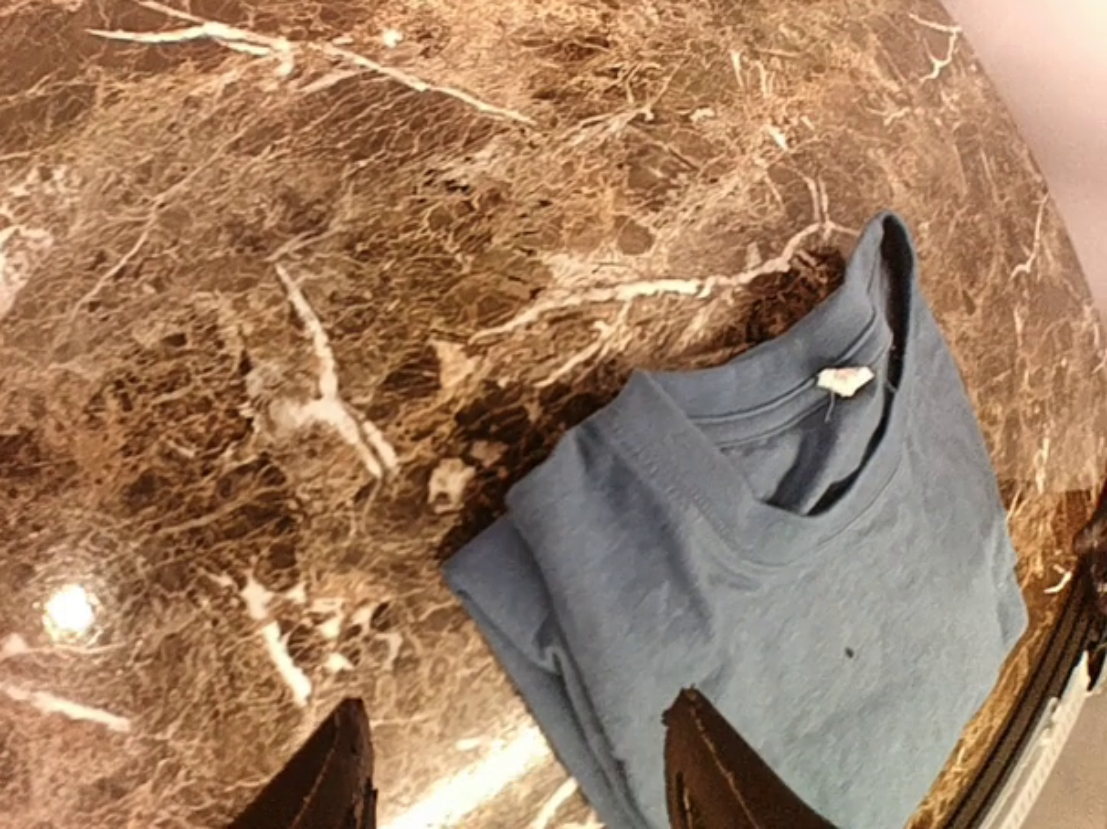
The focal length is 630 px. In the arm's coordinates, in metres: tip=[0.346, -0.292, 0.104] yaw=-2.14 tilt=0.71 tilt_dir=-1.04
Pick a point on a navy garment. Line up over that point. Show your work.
Navy garment: pixel (748, 541)
Spot straight below the gripper: (411, 635)
Offset right in the picture ≈ 0.095 m
Offset up in the picture ≈ 0.025 m
Picture right, in the arm's axes = (cos(yaw), sin(yaw)) = (cos(-2.14), sin(-2.14)) = (-0.539, -0.842)
Picture up, in the arm's axes = (-sin(yaw), cos(yaw)) = (0.842, -0.539)
Move = offset right × picture right + offset up × picture up = 0.095 × (-0.539, -0.842) + 0.025 × (0.842, -0.539) = (-0.030, -0.093) m
New position = tip + move = (0.346, -0.292) + (-0.030, -0.093) = (0.316, -0.385) m
Length of the move = √((-0.030)² + (-0.093)²) = 0.098 m
Lined up already (within 0.02 m)? 0.098 ≥ 0.02, so no
